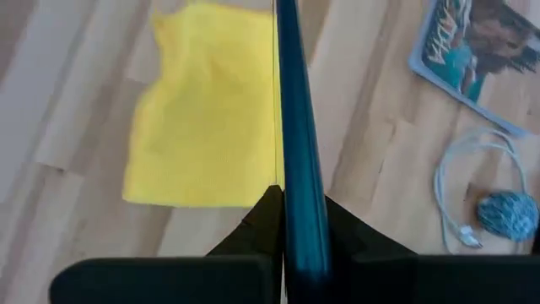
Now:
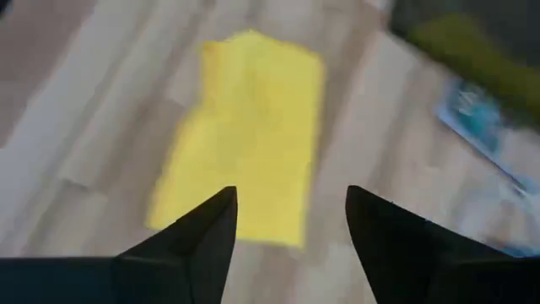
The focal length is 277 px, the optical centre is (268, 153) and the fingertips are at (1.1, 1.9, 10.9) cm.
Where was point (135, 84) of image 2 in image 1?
[95, 67]
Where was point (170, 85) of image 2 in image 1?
[129, 64]
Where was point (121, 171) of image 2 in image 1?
[94, 151]
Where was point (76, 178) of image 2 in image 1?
[52, 162]
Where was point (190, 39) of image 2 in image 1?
[140, 15]
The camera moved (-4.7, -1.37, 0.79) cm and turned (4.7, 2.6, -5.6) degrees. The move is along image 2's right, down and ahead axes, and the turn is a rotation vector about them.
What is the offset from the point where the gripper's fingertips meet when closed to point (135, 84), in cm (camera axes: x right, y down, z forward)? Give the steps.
Match in image 1: (95, 67)
Lens distortion: small
With the camera's turn undone = (95, 67) rotated by (-4.7, -2.6, 5.6) degrees = (90, 72)
Parallax in x = 90 - 135 = -45 px
Pixels from centre = 90 - 268 = -178 px
Depth = (focal length * move right - pixels from centre * move ahead) / parallax = (277 * (-4.7) - (-178) * 0.79) / (-45) = (-1301.9 - (-140.62)) / (-45) = -1161.28 / (-45) = 25.8 cm
Right of the camera = (x - centre x) * depth / focal length = (135 - 268) * 25.8 / 277 = -12.4 cm
Down from the camera = (y - centre y) * depth / focal length = (84 - 153) * 25.8 / 277 = -6.4 cm
Offset = (right, down, depth) - fingertips = (-12.4, -6.4, 25.8) - (1.1, 1.9, 10.9) = (-13.5, -8.3, 14.9) cm
Is that point where the fingertips would close? no
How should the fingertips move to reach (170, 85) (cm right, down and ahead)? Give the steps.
Match in image 1: (129, 64)
Lens distortion: small
With the camera's turn undone = (129, 64) rotated by (-4.7, -2.6, 5.6) degrees = (125, 73)
Parallax in x = 125 - 170 = -45 px
Pixels from centre = 125 - 268 = -143 px
Depth = (focal length * move right - pixels from centre * move ahead) / parallax = (277 * (-4.7) - (-143) * 0.79) / (-45) = (-1301.9 - (-112.97)) / (-45) = -1188.93 / (-45) = 26.4 cm
Right of the camera = (x - centre x) * depth / focal length = (170 - 268) * 26.4 / 277 = -9.3 cm
Down from the camera = (y - centre y) * depth / focal length = (85 - 153) * 26.4 / 277 = -6.5 cm
Offset = (right, down, depth) - fingertips = (-9.3, -6.5, 26.4) - (1.1, 1.9, 10.9) = (-10.4, -8.4, 15.5) cm
Is that point where the fingertips would close? no
